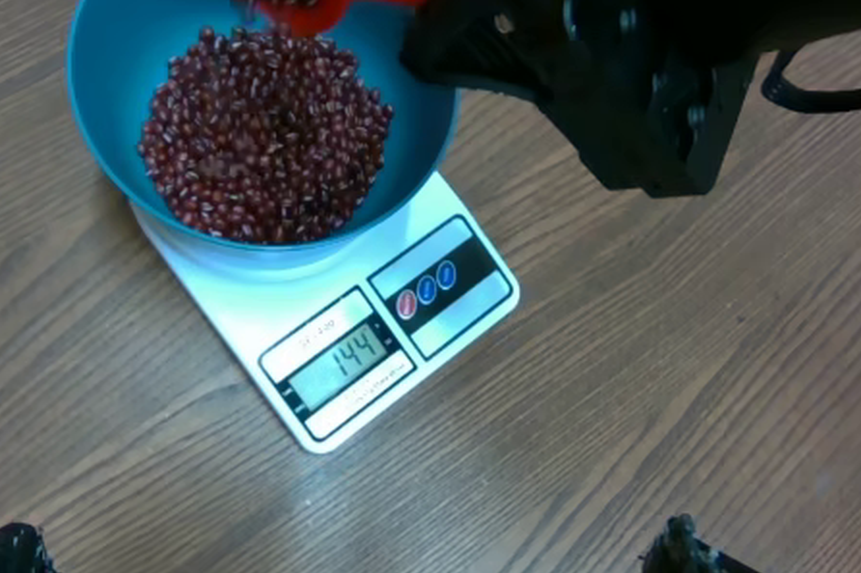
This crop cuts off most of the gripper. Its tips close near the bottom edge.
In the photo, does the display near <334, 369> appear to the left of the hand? Yep.
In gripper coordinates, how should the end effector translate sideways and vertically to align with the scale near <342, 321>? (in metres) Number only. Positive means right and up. -0.007, -0.066
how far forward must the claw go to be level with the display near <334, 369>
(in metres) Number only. 0.219
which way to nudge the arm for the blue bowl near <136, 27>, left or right left
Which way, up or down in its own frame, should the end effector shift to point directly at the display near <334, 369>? down
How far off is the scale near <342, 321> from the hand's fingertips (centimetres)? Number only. 24.2
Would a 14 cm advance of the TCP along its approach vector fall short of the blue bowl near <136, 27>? Yep.
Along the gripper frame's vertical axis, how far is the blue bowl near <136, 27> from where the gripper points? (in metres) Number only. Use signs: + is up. 0.075
